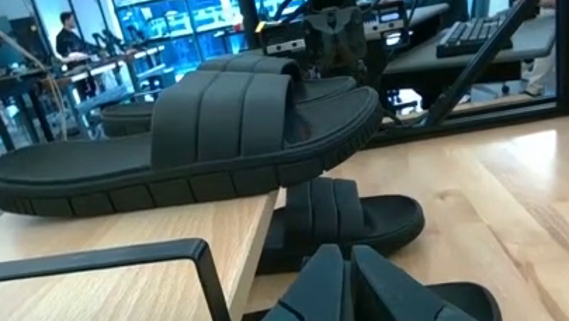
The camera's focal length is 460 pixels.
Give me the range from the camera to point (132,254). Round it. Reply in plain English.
It's roughly 0.14 m from the lens.

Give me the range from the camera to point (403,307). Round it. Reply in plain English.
It's roughly 0.07 m from the lens.

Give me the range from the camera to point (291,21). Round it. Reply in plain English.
It's roughly 0.57 m from the lens.

